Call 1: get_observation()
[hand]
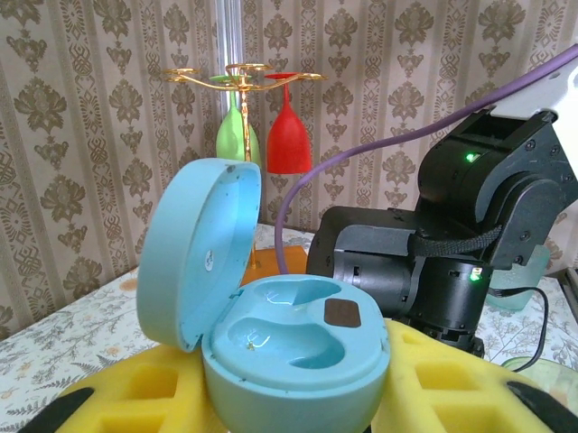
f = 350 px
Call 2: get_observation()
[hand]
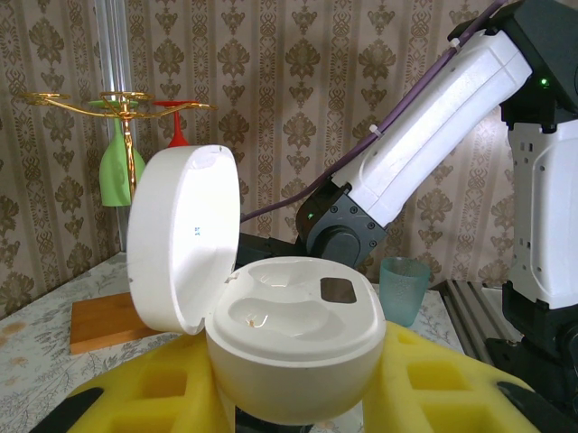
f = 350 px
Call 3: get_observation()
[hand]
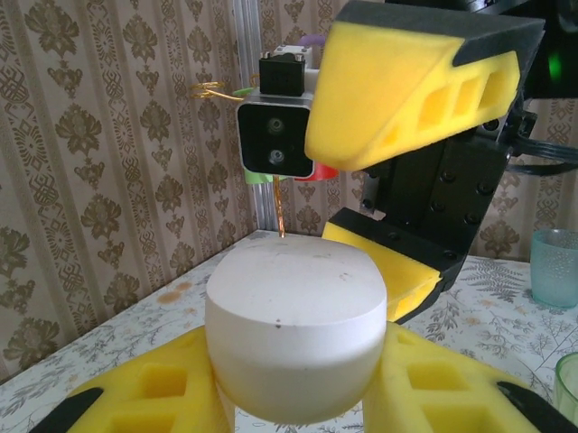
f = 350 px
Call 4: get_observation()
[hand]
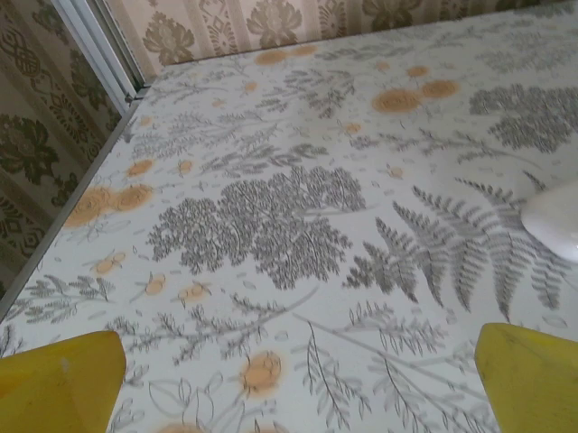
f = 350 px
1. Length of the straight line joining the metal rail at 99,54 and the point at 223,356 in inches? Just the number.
16.9
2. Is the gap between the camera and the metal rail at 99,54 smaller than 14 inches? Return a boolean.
false
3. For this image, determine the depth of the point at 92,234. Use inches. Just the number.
10.6
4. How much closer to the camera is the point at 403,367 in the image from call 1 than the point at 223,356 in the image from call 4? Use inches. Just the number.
4.7
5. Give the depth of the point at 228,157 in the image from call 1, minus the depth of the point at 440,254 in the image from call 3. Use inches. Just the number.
18.6
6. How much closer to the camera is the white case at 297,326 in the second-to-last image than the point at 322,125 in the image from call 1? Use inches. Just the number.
28.4
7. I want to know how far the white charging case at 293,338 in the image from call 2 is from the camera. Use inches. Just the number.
2.6
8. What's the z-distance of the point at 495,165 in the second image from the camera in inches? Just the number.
26.1
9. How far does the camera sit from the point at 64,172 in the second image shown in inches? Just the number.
25.9
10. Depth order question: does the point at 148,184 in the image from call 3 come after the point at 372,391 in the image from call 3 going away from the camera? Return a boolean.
true
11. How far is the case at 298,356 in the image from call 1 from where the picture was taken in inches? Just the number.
2.8
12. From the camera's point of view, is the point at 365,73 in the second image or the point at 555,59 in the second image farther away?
point at 365,73 in the second image
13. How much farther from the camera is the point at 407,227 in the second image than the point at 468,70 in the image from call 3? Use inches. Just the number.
25.3
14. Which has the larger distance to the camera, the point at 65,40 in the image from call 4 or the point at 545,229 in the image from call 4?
point at 65,40 in the image from call 4
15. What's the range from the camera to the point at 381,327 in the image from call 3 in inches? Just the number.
2.7
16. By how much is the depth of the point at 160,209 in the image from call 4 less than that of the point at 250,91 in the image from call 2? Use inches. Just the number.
17.4
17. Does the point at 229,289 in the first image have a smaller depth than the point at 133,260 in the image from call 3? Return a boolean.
true
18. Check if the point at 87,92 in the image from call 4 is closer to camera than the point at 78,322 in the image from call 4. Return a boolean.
false
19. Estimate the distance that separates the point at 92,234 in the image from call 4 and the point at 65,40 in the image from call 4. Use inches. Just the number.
11.1
